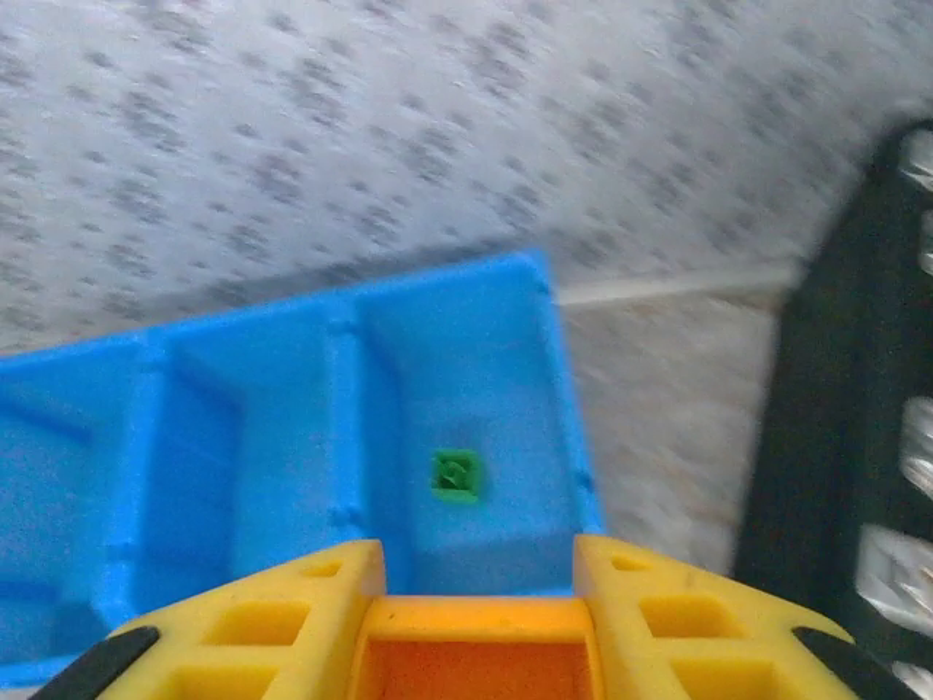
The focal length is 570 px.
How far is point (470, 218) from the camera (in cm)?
46.0
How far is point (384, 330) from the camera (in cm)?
45.4
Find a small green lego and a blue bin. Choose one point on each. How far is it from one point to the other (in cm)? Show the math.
Small green lego: at (458, 467), depth ≈ 41.9 cm
Blue bin: at (180, 458), depth ≈ 42.1 cm
Gap in the image plane ≈ 20.7 cm
Depth gap = 42.1 − 41.9 = 0.2 cm
Total distance = √(gap in the image plane² + depth gap²) = √(20.7² + 0.2²) = 20.7 cm
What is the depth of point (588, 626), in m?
0.083
